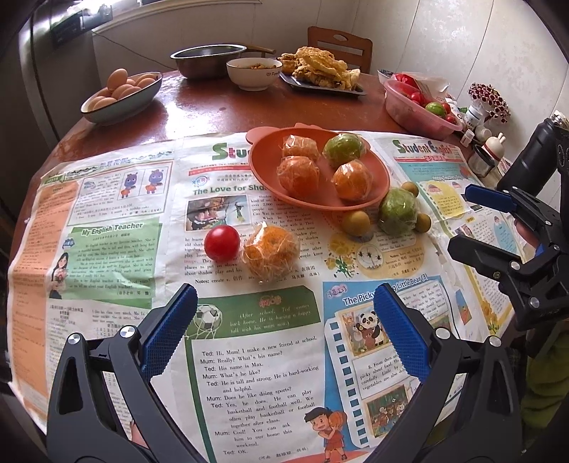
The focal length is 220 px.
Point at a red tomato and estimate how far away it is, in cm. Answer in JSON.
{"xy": [222, 243], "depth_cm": 15.9}
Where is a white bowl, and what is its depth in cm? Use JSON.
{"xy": [254, 72], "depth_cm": 32.5}
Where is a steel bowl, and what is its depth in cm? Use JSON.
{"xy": [207, 58], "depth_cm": 34.1}
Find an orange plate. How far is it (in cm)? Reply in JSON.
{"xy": [262, 167], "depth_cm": 21.8}
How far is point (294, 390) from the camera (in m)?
0.123
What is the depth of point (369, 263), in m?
0.190
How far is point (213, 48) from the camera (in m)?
0.429
